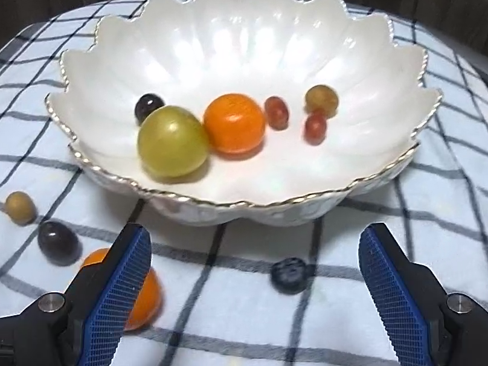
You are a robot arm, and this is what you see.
(1) If a waterline drawn on the image rose steadily from its bottom edge, which of the green fruit located at (174, 139) or the blueberry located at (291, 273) would it reach last?
Solution: the green fruit
(2) If x increases rightward in the image, is the image x of the blueberry minus the image x of the green fruit located at (174, 139) positive or negative?
Solution: positive
(3) If columns are counted from the image's right edge, is the green fruit located at (174, 139)'s column number minus the blueberry's negative or positive?
Solution: positive
